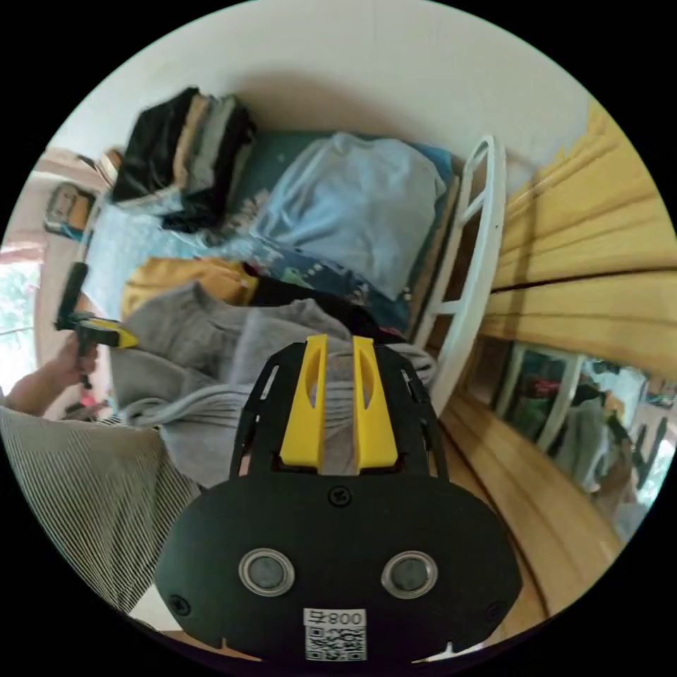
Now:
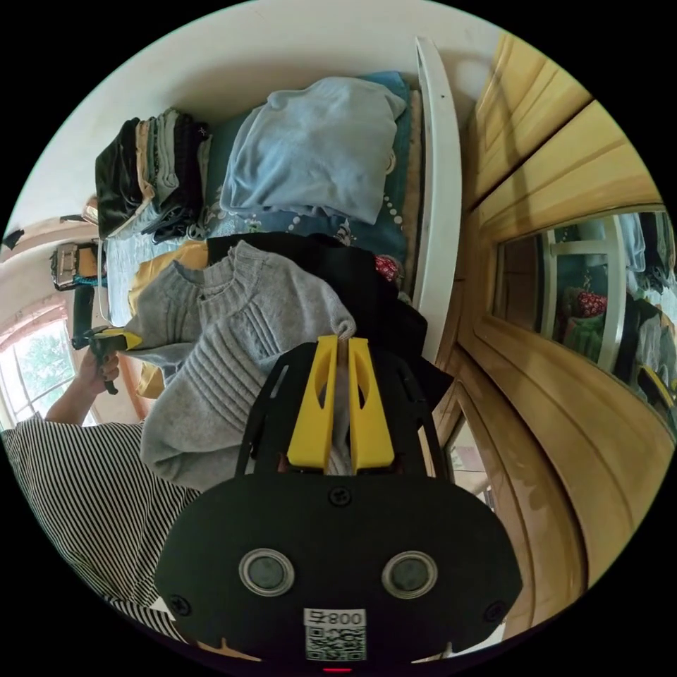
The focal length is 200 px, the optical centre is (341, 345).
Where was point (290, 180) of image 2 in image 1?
[334, 237]
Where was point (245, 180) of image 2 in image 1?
[290, 217]
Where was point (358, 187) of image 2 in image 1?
[392, 266]
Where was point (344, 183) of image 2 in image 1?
[382, 259]
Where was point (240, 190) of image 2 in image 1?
[280, 223]
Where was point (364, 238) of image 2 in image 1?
[378, 306]
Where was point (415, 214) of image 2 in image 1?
[422, 294]
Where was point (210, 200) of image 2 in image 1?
[233, 210]
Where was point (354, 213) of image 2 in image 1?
[381, 288]
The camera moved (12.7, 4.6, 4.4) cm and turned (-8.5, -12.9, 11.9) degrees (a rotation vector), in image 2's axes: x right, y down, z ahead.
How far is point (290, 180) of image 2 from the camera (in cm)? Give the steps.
Match in image 1: (334, 237)
Lens distortion: too large to triangulate
Estimated depth ~ 33.4 cm
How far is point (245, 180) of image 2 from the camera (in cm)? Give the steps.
Match in image 1: (290, 217)
Lens distortion: too large to triangulate
Estimated depth ~ 34.4 cm
